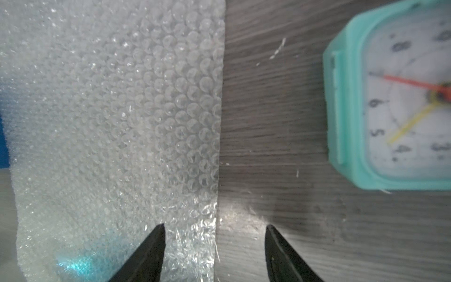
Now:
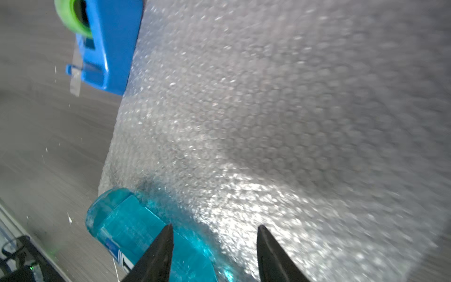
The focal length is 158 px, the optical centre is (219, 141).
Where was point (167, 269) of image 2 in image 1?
on the gripper
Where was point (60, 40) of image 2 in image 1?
out of view
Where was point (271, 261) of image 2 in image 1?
on the gripper
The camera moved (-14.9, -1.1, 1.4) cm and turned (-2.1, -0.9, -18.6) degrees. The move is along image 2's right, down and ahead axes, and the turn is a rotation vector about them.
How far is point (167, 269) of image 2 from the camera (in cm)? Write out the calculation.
Match in image 1: it moves with the camera, so can't triangulate
Depth ≈ 8.4 cm
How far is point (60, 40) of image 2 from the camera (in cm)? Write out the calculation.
Match in image 1: out of view, so can't triangulate
Depth ≈ 26.5 cm
